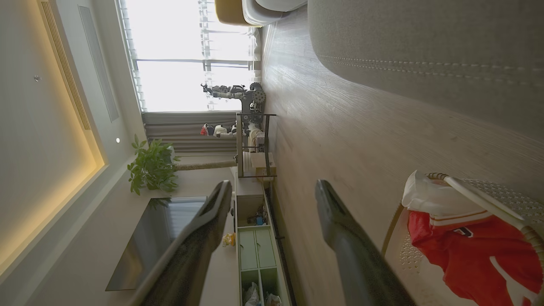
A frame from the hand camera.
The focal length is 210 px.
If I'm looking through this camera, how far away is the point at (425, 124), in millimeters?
The depth is 543 millimeters.
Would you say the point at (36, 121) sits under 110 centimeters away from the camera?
No
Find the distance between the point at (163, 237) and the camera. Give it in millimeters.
Roughly 2507 millimeters.
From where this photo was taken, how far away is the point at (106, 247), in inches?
Depth: 97 inches.
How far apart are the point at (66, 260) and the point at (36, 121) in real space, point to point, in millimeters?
Roughly 1657 millimeters in a straight line.
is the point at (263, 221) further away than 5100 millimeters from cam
No
